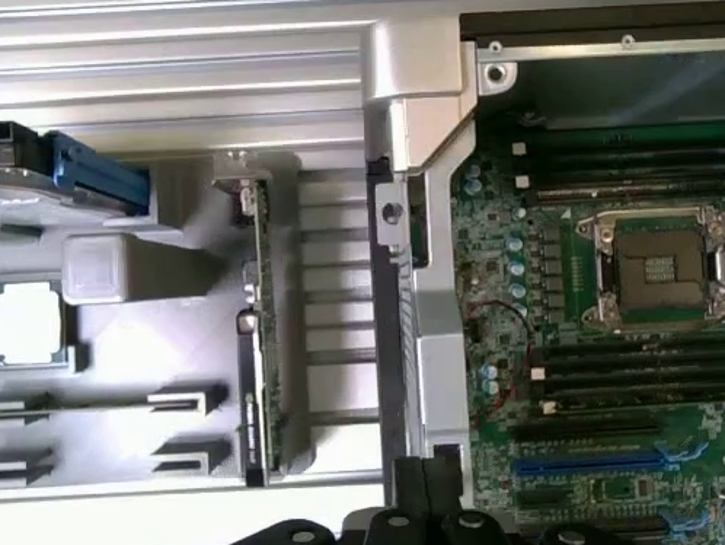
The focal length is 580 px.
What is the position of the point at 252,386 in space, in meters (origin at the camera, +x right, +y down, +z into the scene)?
(-0.056, 0.059, 0.298)

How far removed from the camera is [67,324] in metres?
0.369

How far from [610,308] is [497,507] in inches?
5.57

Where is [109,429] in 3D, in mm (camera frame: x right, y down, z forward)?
(-163, 101, 375)

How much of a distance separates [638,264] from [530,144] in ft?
0.330

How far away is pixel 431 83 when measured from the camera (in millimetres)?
207

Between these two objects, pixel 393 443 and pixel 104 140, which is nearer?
pixel 393 443

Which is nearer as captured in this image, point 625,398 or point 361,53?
point 361,53

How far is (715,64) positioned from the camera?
234 millimetres

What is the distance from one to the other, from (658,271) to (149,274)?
0.296m

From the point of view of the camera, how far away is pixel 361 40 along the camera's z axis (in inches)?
8.53

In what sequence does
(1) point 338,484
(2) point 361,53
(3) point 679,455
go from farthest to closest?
(1) point 338,484 > (3) point 679,455 > (2) point 361,53

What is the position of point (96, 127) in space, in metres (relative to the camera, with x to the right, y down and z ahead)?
(-0.178, -0.098, 0.384)

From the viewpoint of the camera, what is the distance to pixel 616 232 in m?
0.353

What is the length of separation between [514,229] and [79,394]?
300 millimetres

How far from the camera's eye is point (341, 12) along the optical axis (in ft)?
1.245

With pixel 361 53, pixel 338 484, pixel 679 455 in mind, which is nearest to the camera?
pixel 361 53

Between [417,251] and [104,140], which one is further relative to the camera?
[104,140]

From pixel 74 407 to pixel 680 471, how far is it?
38.7 centimetres

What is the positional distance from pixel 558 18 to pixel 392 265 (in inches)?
7.20

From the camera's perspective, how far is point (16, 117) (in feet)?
1.266

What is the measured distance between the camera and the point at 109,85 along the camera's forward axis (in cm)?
38.4

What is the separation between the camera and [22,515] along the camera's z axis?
0.383 meters
